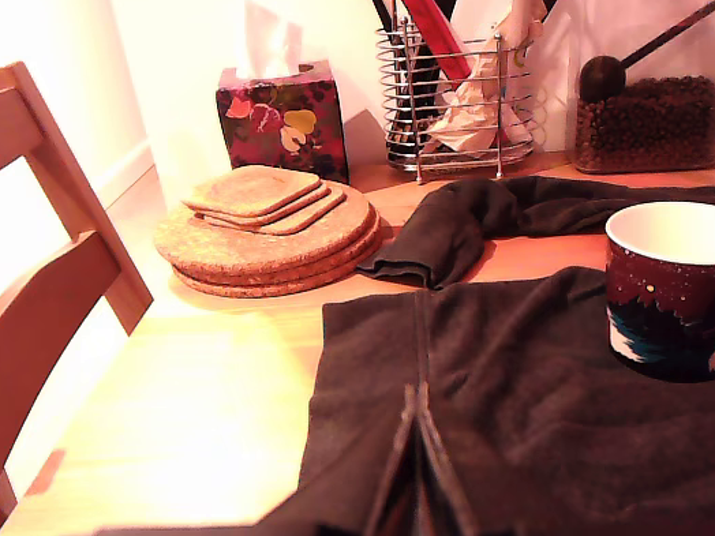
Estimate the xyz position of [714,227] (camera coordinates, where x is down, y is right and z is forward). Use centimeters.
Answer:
(-2.4, 20.9, 35.3)

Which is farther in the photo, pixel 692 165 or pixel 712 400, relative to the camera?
pixel 692 165

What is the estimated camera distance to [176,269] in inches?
19.85

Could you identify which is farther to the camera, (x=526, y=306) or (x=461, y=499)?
(x=526, y=306)

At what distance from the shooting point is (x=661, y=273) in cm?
30.8

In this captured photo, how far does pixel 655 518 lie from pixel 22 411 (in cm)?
35.2

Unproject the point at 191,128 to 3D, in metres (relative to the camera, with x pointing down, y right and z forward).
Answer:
(-0.164, -0.194, 0.737)

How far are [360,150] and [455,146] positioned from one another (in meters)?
0.132

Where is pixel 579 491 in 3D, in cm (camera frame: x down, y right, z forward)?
(10.0, 9.9, 27.1)

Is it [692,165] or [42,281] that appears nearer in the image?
[42,281]

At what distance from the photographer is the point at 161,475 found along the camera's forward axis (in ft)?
1.057

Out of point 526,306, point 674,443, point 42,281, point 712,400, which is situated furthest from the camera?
point 42,281

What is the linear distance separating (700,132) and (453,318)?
0.391 meters

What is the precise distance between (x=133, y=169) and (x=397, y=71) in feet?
7.489

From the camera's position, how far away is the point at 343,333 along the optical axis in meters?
0.406

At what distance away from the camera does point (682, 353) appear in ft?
1.076

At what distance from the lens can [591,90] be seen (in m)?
0.612

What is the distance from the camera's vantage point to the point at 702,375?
0.334 metres

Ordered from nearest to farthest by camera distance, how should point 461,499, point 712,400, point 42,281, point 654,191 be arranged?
1. point 461,499
2. point 712,400
3. point 42,281
4. point 654,191

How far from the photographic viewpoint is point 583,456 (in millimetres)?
289

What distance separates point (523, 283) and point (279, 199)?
0.218 meters

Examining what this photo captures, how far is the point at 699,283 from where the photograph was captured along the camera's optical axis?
30.1 cm

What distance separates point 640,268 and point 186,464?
0.848 feet
